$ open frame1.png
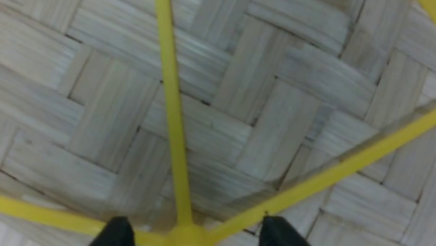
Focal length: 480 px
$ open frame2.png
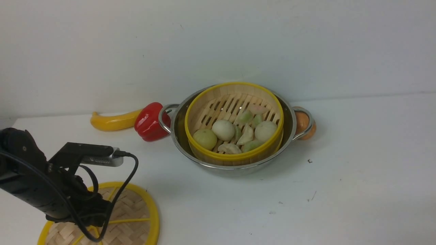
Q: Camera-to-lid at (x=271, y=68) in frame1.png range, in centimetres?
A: ~13.5 cm.
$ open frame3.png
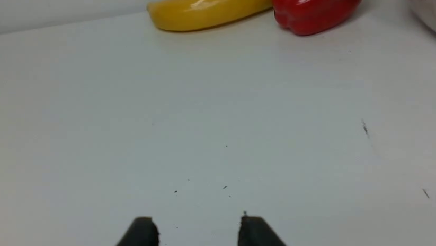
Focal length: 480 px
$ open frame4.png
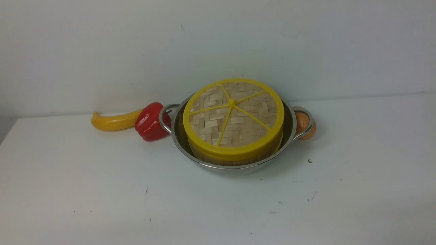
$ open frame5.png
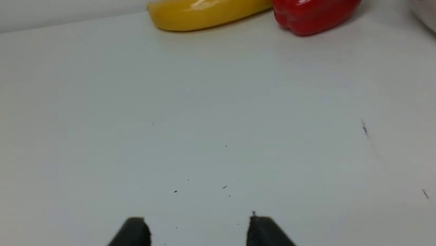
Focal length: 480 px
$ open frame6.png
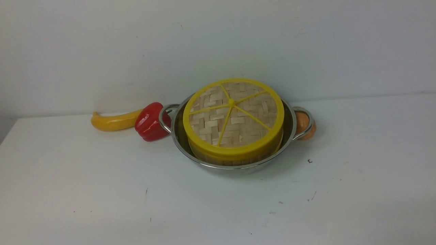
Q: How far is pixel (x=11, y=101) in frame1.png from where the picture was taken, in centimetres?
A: ~13.1 cm.
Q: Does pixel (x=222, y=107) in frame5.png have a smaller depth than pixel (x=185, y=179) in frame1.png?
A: Nope.
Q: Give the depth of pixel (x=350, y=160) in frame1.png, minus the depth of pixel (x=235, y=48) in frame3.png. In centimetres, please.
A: -30.7 cm.
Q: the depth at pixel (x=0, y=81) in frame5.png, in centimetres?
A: ~45.3 cm.
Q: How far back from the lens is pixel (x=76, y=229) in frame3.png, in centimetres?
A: ~29.8 cm.
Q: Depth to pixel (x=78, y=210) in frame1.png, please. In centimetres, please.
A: ~13.2 cm.
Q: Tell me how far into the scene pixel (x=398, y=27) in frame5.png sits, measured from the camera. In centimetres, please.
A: ~44.2 cm.
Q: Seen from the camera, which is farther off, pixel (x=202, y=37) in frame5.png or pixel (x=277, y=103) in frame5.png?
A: Pixel (x=202, y=37) in frame5.png.
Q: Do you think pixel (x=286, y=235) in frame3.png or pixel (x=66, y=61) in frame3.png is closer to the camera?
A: Pixel (x=286, y=235) in frame3.png.
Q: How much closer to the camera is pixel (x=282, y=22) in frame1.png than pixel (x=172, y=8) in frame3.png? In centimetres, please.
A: 33.2 cm.
